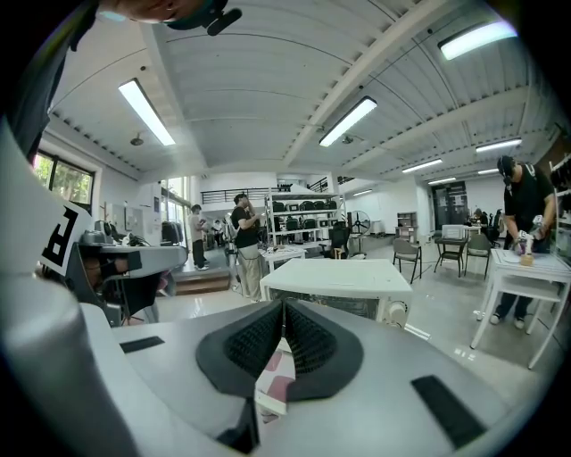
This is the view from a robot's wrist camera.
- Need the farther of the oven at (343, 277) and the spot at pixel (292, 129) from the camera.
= spot at pixel (292, 129)
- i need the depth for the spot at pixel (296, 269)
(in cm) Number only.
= 48.2
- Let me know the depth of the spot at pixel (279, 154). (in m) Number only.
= 2.995
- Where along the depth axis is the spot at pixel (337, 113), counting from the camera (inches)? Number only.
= 65.5
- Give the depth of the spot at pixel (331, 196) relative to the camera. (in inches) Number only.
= 134.3
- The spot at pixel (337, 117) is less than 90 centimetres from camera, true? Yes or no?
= No.
